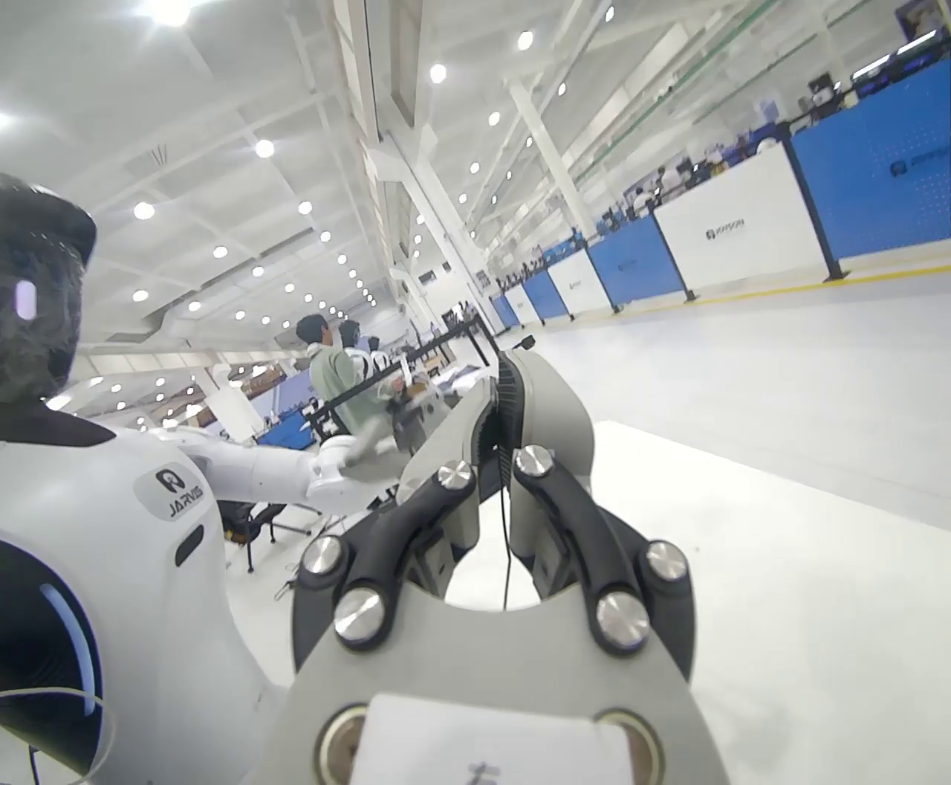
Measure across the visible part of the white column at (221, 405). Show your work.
Physical size ≈ 59.5 cm
Opposite edges: (211, 412), (242, 393)
Apparent size = √((242 − 211)² + (412 − 393)²) = 36 px
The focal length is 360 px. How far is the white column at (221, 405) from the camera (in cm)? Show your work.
Depth = focal length × physical size / apparent size = 360 × 59.5 / 36 = 595.0 cm
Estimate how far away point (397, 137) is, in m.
4.343
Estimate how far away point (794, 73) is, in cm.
343.9
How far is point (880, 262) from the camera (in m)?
2.299
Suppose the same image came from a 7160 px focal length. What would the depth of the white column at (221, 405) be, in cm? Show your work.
Depth = focal length × physical size / apparent size = 7160 × 59.5 / 36 = 11833.9 cm
